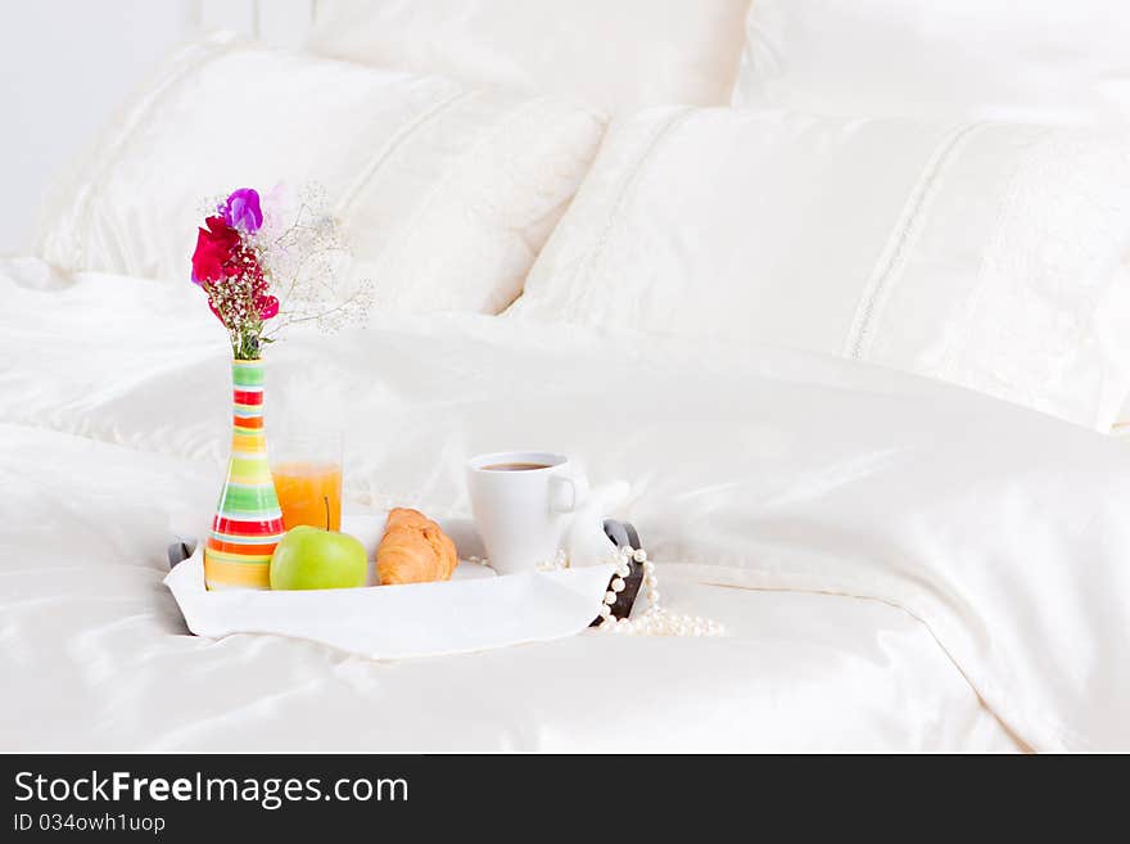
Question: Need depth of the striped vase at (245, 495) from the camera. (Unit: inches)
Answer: 78.0 inches

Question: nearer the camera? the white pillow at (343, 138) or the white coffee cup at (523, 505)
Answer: the white coffee cup

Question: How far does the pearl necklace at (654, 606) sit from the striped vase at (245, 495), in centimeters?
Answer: 34.6 centimeters

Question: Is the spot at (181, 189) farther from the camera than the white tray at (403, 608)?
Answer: yes

